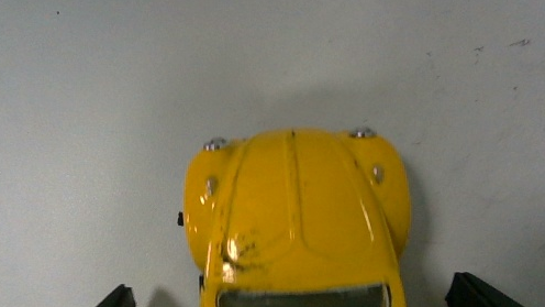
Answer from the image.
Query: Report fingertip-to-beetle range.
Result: Roughly 2 centimetres.
